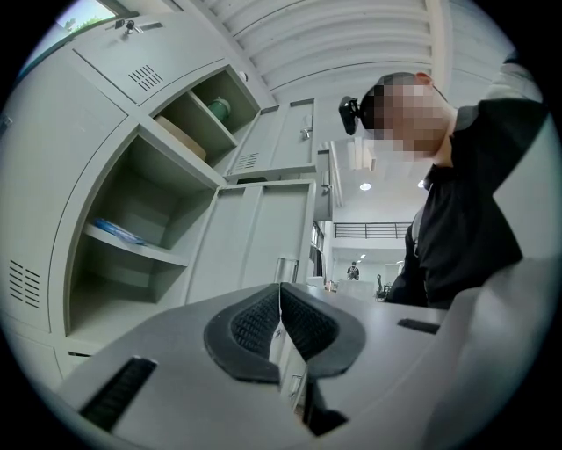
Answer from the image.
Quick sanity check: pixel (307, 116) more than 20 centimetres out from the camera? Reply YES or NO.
YES
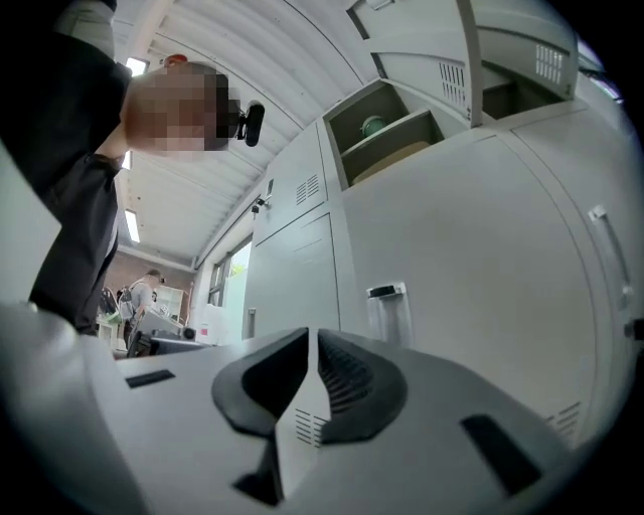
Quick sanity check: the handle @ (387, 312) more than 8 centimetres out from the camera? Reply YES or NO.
YES
